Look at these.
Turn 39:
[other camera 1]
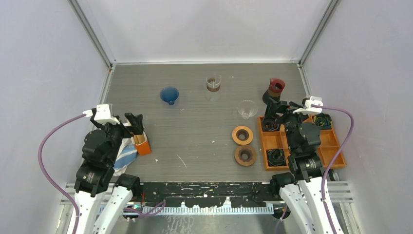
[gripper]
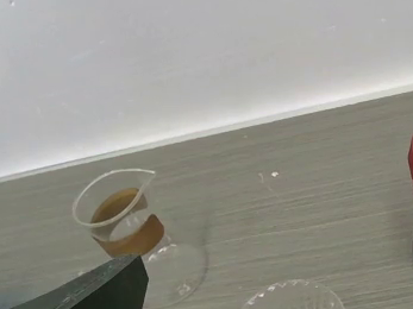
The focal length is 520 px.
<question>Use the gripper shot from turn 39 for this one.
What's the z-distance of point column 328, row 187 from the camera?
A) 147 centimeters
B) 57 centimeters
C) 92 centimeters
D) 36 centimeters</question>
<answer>B)</answer>
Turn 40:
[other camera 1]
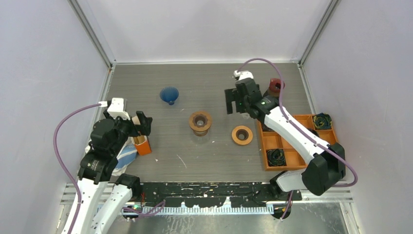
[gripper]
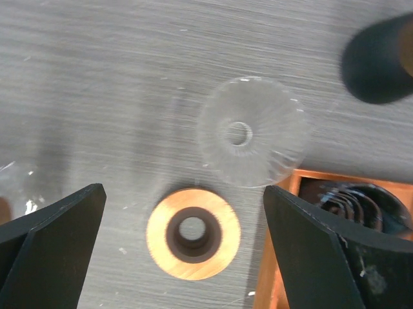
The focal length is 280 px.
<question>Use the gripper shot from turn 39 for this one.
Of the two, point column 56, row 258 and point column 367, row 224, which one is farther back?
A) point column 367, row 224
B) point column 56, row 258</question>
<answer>B)</answer>
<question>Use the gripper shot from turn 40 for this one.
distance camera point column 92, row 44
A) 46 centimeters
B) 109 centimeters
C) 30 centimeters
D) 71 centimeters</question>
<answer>C)</answer>
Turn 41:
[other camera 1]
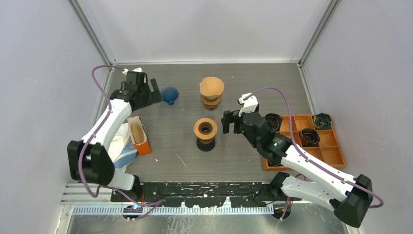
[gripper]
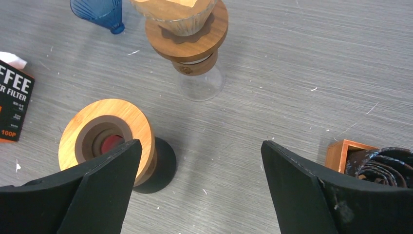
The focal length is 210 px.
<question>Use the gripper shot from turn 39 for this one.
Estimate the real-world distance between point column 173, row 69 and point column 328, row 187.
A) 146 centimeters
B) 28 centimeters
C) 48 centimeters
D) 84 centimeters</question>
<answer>B)</answer>
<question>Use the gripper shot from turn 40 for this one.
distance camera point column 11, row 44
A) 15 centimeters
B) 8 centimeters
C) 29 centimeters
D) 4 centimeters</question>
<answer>C)</answer>
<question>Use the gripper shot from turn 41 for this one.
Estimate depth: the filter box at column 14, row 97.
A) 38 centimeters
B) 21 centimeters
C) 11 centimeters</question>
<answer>A)</answer>
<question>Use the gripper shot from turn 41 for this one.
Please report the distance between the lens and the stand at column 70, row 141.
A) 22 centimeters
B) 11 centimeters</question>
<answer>A)</answer>
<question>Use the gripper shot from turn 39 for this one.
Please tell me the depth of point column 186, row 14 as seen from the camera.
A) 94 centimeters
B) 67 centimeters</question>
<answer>B)</answer>
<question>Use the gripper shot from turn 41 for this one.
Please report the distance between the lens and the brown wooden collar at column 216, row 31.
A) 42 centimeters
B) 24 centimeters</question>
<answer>B)</answer>
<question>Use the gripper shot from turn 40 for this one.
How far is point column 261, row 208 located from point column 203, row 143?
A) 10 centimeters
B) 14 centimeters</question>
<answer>A)</answer>
